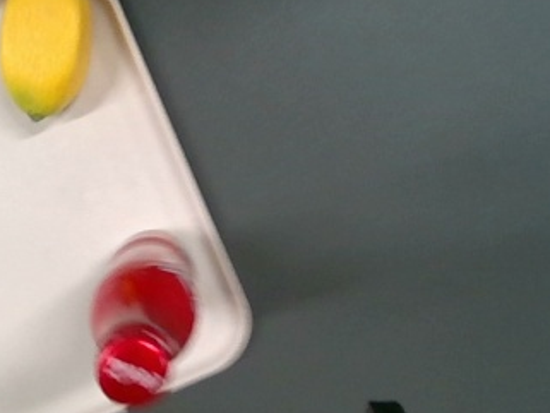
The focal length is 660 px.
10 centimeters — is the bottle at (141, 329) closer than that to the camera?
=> No.
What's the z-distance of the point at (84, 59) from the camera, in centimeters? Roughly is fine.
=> 35
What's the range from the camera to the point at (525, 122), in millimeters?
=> 428
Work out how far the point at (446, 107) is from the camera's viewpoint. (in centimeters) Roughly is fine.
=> 42
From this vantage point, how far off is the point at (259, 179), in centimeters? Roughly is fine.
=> 40
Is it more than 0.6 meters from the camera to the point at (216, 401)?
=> No.
